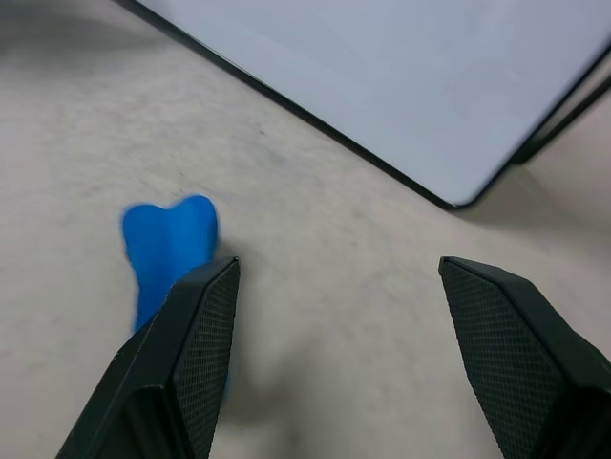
**camera-to-point at x=308, y=402 minus camera-to-point at x=505, y=319? Round it. Reply in plain English.**
6 cm more distance.

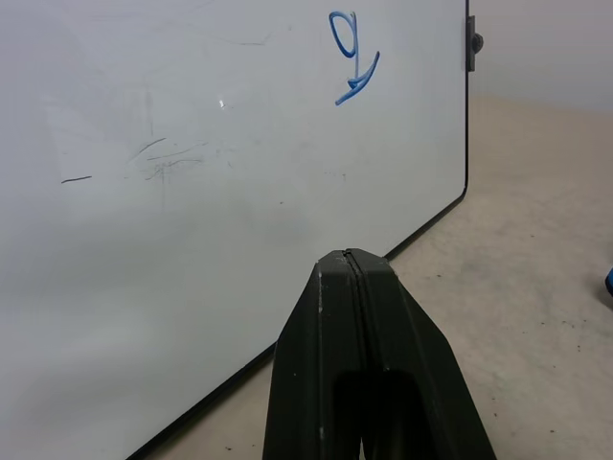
**camera-to-point at x=528, y=344 minus camera-to-point at x=49, y=88? Round it. Reply in plain English.**
7 cm more distance.

